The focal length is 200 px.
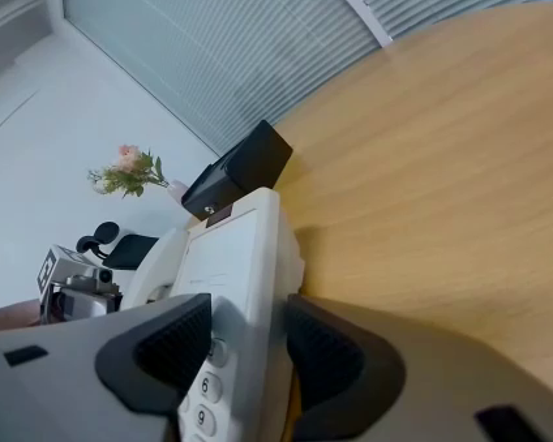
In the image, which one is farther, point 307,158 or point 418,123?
point 307,158

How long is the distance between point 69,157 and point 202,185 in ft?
4.145

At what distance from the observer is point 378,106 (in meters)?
0.241

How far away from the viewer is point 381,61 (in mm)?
348

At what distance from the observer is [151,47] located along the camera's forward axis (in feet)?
2.131

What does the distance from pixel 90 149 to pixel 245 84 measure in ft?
3.606

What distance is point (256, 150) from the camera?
11.52 inches

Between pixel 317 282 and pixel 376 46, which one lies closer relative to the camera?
pixel 317 282

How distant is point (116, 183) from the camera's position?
0.404m

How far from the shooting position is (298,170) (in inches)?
11.33

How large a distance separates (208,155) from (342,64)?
3.193 feet

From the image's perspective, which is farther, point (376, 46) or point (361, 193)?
point (376, 46)

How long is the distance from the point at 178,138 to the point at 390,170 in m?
1.278

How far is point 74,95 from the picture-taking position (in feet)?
2.536

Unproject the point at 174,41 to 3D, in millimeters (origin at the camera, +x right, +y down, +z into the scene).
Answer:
(-440, -815, 602)

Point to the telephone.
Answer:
(232, 260)

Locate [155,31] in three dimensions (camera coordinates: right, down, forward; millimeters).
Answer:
(-538, -885, 569)

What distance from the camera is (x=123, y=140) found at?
956 mm
